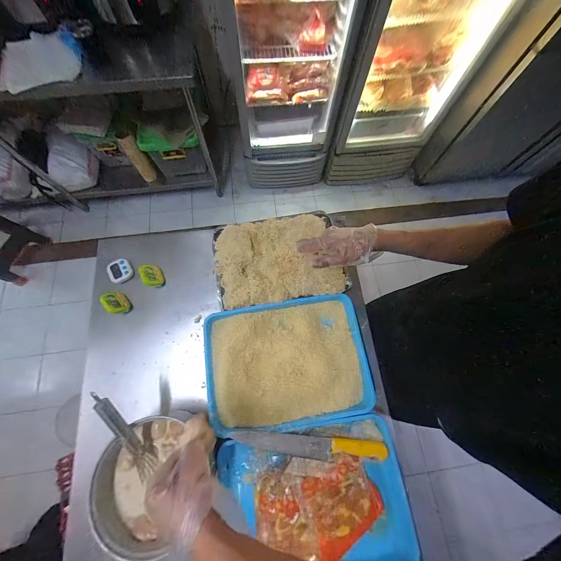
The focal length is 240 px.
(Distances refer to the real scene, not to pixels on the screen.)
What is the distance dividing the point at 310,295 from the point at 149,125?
128.1 centimetres

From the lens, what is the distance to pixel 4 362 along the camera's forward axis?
1.377 metres

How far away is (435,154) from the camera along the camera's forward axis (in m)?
1.559

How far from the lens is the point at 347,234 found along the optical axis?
1.582ft

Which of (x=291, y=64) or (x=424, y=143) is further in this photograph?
(x=424, y=143)

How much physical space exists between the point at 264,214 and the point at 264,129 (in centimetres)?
55.5

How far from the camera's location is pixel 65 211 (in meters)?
1.584

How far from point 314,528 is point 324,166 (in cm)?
167.2

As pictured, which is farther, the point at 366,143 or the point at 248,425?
the point at 366,143

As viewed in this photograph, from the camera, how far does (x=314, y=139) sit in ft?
4.734

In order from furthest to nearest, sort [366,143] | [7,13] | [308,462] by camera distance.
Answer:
1. [366,143]
2. [7,13]
3. [308,462]

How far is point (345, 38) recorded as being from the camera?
0.966 m

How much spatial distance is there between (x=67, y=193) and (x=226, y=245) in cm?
154.7

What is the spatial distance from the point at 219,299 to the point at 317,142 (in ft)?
4.071

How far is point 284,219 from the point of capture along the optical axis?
0.719 meters

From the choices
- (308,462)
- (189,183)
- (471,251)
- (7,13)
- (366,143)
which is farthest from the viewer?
(189,183)

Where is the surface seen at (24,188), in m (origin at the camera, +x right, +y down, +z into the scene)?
(-1.545, -0.554, 1.453)

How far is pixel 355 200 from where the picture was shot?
1.799 meters

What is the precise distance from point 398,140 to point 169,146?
136.2cm

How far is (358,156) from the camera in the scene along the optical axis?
152.5 centimetres

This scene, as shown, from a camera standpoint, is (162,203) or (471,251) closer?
(471,251)

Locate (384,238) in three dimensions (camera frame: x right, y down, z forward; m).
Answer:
(0.202, -0.081, 0.468)

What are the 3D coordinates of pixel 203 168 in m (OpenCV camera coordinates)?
(-0.503, -0.730, 1.574)
